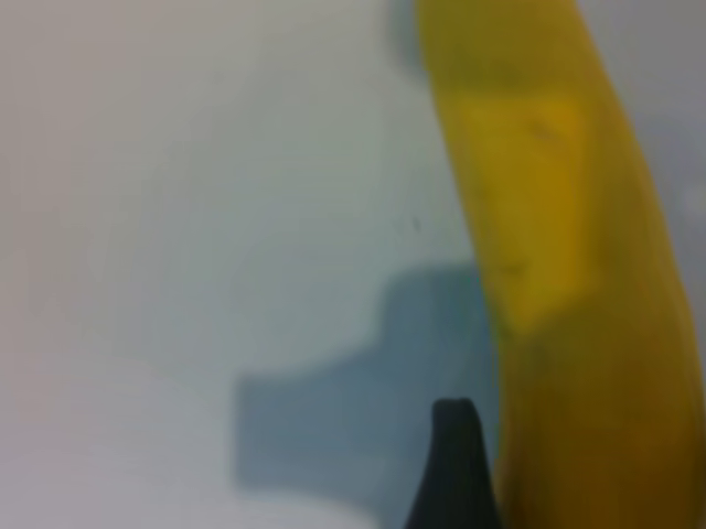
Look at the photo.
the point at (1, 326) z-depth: 151 mm.
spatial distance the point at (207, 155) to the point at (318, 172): 32 mm.
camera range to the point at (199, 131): 165 mm.
